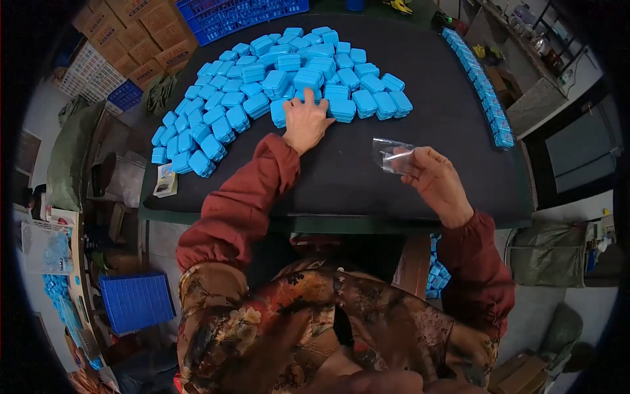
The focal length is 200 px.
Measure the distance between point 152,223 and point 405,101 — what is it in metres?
1.781

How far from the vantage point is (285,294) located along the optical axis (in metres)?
0.250

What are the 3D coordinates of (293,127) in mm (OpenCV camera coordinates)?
(-52, -137, 345)

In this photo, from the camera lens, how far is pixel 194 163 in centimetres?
38.3

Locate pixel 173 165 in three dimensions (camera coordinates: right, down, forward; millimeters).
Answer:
(-367, -91, 392)

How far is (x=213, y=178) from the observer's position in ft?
1.403

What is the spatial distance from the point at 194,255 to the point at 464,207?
0.368 m

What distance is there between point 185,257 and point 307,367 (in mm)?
196

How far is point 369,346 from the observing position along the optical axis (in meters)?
0.182

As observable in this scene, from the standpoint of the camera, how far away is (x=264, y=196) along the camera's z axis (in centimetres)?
29.8

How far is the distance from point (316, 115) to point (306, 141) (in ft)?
0.179

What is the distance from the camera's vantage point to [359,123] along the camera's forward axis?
1.398 ft

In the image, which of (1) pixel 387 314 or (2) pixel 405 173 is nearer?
(1) pixel 387 314

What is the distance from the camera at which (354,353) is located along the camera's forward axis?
170 millimetres

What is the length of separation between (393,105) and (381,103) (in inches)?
1.10

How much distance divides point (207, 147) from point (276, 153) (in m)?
0.215

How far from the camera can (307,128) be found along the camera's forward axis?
33.8cm

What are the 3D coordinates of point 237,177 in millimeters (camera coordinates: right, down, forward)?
(-130, -39, 289)

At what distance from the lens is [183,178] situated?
42.0 cm
